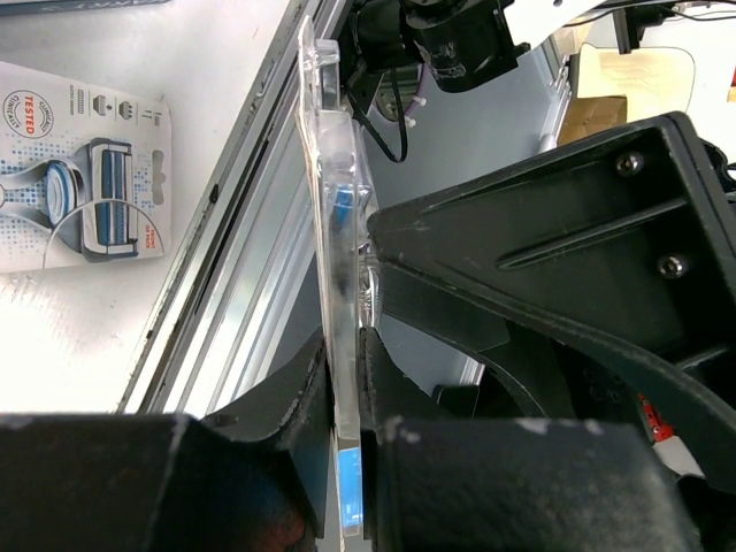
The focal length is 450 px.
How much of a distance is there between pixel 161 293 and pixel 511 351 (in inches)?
10.06

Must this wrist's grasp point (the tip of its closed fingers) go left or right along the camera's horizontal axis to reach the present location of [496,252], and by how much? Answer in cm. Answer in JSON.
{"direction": "right", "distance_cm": 4.0}

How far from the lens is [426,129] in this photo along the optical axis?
54.7cm

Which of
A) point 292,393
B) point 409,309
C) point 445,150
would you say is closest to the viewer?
point 292,393

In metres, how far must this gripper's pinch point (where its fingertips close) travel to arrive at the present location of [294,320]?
0.301

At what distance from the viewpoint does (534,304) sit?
119mm

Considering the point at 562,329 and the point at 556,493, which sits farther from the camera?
the point at 562,329

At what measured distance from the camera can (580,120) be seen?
1.147m

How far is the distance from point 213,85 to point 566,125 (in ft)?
3.440

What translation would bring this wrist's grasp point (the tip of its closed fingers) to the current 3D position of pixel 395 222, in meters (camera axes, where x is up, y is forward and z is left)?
(0.033, -0.029, -0.013)

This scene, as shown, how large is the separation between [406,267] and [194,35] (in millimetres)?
290

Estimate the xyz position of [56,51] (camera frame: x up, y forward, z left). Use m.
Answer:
(0.132, 0.257, 0.177)

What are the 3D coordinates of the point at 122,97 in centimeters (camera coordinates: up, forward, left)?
(11.2, 27.2, 14.8)

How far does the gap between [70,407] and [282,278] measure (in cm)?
19.2

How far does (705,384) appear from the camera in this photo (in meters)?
0.114

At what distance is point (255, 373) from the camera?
41.8 cm

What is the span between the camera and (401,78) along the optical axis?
49.4 cm

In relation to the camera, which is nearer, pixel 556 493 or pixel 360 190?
pixel 556 493

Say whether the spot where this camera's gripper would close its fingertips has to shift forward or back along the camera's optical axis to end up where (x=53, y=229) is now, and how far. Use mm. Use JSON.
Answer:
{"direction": "forward", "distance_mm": 101}

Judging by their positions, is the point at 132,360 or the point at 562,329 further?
the point at 132,360

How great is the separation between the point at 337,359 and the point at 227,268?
11.33 inches

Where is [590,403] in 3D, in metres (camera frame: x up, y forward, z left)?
(-0.049, 0.182, -0.091)

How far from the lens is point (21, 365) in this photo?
0.892ft

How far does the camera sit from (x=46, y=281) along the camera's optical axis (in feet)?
0.898

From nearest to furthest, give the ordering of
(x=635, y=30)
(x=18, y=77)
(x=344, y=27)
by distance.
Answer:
(x=18, y=77) < (x=344, y=27) < (x=635, y=30)

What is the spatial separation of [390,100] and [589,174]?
403mm

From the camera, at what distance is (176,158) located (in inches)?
12.59
